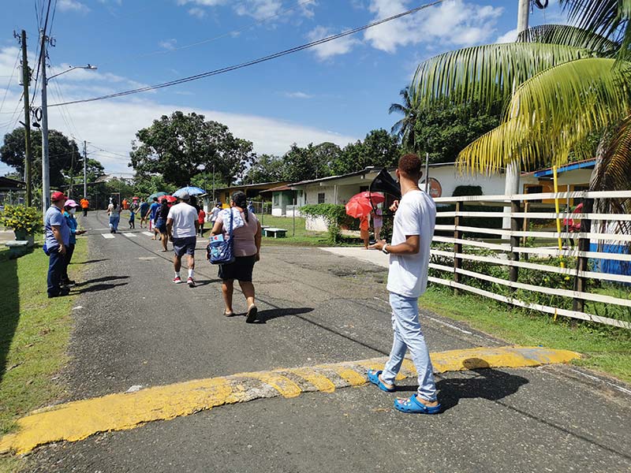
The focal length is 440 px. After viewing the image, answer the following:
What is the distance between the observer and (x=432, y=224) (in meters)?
3.41

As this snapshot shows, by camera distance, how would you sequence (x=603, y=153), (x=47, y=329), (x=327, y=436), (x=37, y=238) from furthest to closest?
(x=37, y=238) → (x=603, y=153) → (x=47, y=329) → (x=327, y=436)

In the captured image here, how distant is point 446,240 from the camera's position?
794 cm

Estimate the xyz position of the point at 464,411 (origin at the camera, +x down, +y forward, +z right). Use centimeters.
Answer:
(134, 335, 114)

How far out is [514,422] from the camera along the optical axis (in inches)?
126

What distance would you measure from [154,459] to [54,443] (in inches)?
28.8

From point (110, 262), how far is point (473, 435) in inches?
413

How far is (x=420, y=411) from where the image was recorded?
327cm

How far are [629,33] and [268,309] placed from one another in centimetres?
555

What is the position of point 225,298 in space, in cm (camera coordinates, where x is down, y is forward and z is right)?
(85, 603, -123)

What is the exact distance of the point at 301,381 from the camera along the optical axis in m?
3.81

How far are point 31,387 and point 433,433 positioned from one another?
3300 mm

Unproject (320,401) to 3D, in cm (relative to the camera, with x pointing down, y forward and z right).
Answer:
(130, 346, 4)

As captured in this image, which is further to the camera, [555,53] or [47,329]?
[555,53]

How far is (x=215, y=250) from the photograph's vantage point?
582 cm

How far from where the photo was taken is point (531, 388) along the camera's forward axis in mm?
3797

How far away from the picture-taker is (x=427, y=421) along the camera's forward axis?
3.20 m

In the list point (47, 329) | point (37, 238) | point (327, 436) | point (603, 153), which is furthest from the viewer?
point (37, 238)

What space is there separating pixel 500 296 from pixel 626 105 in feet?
9.97

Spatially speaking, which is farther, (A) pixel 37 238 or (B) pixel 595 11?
(A) pixel 37 238

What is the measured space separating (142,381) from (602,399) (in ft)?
12.8

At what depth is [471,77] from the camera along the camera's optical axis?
684cm
